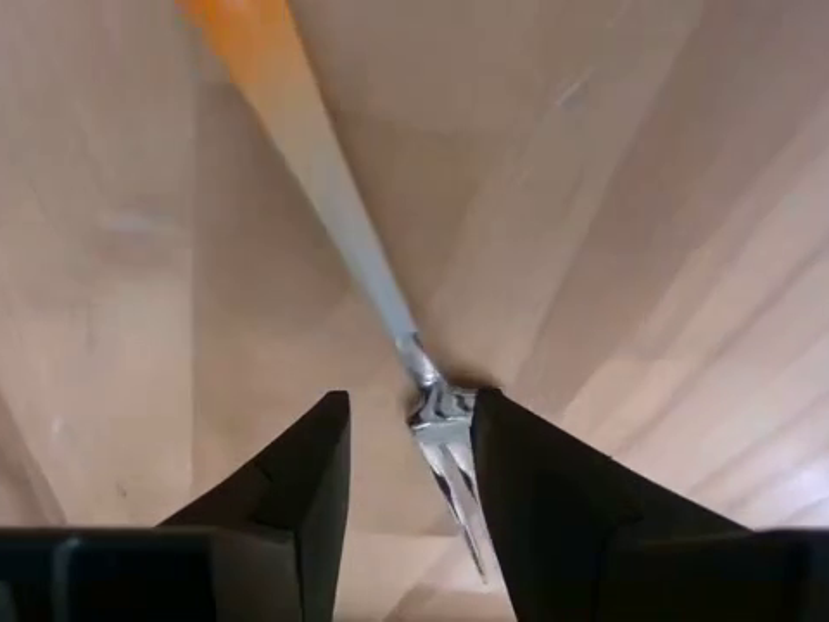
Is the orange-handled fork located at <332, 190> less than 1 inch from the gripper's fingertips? no
